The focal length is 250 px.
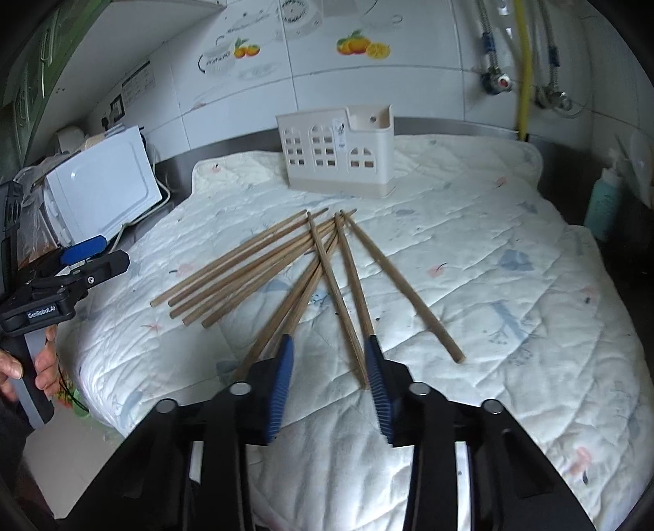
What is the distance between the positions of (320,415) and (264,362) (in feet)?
0.218

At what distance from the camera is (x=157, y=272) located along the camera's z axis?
0.959 feet

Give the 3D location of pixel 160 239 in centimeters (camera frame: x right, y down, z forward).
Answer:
(-29.6, -5.1, 38.2)

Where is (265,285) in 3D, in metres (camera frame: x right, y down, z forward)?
(-0.059, 0.019, 0.239)

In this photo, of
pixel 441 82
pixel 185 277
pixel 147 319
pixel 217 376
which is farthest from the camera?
pixel 441 82

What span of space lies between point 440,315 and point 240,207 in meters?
0.364

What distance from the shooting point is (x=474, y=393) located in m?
0.125

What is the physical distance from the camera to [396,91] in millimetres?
383

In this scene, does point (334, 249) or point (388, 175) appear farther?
point (388, 175)

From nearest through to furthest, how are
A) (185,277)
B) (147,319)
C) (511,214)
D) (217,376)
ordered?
(217,376) < (147,319) < (185,277) < (511,214)

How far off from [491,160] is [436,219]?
8.96 inches

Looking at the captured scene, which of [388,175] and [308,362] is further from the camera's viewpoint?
[388,175]

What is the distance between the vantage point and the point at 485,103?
0.337 m

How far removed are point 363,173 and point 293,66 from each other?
0.969ft

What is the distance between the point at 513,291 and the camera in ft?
0.602

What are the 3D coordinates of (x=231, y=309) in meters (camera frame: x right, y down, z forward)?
(-0.088, 0.039, 0.219)

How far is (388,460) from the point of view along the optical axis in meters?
0.104

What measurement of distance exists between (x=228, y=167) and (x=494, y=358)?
0.603 m

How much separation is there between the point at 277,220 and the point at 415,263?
8.01 inches

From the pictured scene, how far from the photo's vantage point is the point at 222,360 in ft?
0.574

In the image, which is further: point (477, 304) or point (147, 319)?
point (147, 319)

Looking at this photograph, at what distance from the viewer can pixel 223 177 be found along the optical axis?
0.546 metres

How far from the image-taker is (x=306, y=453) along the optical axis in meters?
0.113
